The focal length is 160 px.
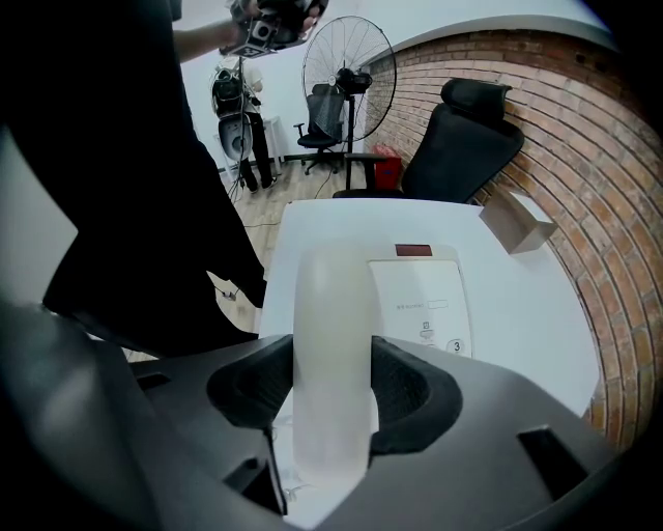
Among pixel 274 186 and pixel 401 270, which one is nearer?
pixel 401 270

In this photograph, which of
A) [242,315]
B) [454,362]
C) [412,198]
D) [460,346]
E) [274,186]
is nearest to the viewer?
[454,362]

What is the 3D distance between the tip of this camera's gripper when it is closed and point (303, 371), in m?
0.029

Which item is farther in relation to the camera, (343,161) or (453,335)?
(343,161)

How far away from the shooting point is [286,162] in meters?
2.429

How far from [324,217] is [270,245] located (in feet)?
3.811

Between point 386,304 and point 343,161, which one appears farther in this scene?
point 343,161

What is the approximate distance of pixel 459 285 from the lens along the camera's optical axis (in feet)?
0.445

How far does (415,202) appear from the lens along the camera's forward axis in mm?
329

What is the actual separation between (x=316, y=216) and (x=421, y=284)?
0.746 feet

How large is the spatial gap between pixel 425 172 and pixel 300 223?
2.570ft

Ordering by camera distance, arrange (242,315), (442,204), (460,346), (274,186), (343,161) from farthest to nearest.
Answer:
1. (343,161)
2. (274,186)
3. (242,315)
4. (442,204)
5. (460,346)

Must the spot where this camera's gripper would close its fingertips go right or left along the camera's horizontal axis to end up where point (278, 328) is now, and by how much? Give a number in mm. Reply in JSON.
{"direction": "left", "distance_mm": 59}

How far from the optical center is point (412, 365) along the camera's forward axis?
0.179 ft

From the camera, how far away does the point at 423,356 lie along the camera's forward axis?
6.0 centimetres

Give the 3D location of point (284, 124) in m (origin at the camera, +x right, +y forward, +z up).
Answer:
(-0.744, 1.933, 2.119)

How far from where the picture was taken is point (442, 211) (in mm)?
316

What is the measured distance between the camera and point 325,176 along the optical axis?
204.3cm

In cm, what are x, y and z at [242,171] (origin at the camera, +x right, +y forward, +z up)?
(-112.1, 166.3, 112.9)

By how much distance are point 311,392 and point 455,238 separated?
13.49 inches

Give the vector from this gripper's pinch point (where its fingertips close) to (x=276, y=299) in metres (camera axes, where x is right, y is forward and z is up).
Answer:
(-0.069, 0.096, 0.002)

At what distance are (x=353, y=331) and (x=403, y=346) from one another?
30 millimetres

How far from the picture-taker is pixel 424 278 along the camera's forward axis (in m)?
0.140

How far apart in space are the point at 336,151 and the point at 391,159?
1579 mm

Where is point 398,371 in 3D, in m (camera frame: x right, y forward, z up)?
(0.031, 0.061, -0.051)

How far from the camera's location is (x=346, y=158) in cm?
76.2

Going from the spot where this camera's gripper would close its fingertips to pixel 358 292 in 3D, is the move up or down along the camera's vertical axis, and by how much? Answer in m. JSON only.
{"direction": "up", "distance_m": 0.033}
